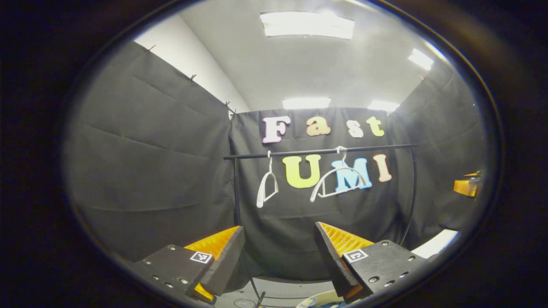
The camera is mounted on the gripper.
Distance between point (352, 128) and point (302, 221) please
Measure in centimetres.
105.3
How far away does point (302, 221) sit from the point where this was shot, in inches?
35.8
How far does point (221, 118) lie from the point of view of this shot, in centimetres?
141.8
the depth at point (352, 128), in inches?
46.0
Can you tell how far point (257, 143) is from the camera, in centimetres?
133.6
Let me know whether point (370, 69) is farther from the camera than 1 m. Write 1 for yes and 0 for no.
1
